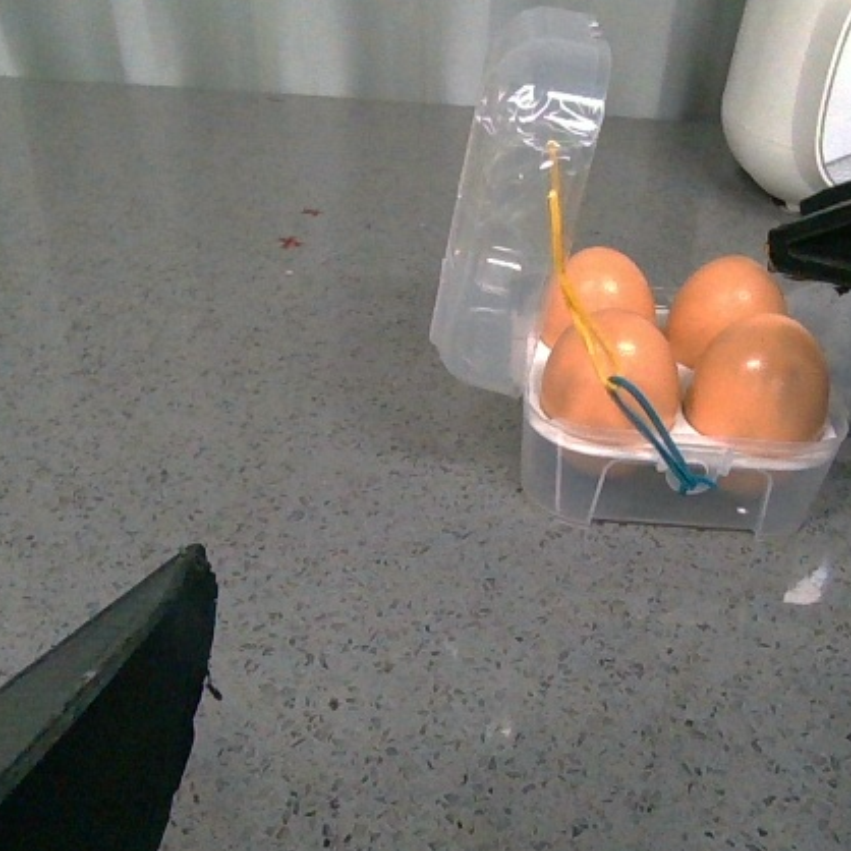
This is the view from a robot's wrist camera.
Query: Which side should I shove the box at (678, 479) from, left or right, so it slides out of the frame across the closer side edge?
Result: left
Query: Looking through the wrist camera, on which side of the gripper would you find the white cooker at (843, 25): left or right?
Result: right
